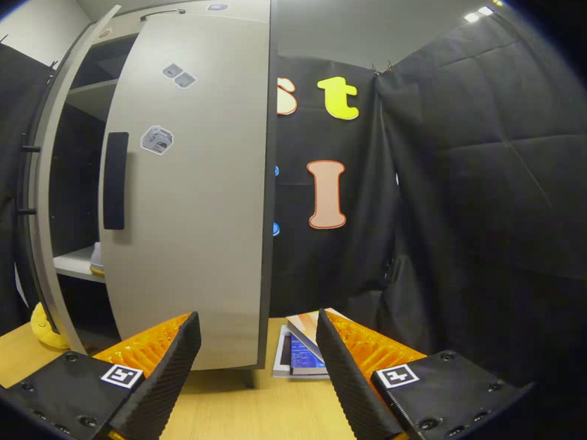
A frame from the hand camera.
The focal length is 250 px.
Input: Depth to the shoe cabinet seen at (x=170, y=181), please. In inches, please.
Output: 11.1 in
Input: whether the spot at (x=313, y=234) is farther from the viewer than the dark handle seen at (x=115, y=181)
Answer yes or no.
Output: Yes
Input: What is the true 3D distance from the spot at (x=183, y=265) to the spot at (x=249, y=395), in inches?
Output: 16.9 in
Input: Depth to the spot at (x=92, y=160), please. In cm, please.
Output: 47.7 cm
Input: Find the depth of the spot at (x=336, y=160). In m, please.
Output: 0.968 m
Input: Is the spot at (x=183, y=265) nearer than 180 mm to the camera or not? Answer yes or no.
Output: No
